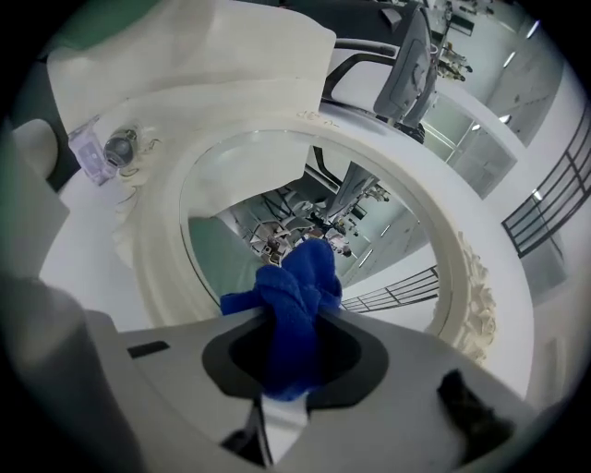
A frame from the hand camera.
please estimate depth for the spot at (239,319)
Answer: It's 0.073 m away.
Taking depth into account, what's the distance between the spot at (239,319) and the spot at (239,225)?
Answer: About 2.094 m, straight-line.
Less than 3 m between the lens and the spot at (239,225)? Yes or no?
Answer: Yes.
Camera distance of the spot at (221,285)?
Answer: I'd estimate 0.533 m.
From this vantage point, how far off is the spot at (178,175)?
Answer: I'd estimate 0.165 m.
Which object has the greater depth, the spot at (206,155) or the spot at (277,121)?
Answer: The spot at (277,121) is the farther one.
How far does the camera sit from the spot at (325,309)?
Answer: It's about 0.092 m away.
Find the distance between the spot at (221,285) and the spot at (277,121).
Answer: Roughly 0.636 m in a straight line.
